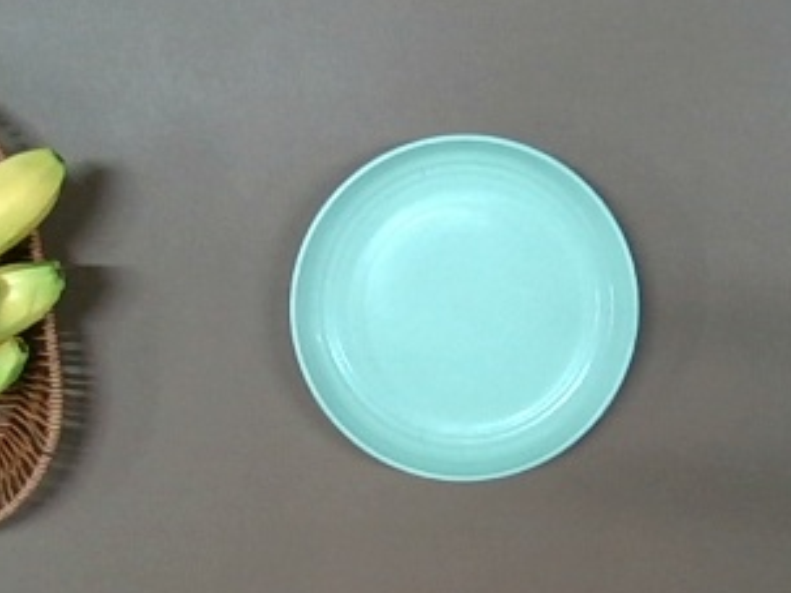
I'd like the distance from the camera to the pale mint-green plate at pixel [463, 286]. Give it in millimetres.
596
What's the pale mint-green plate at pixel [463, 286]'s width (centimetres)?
19.9
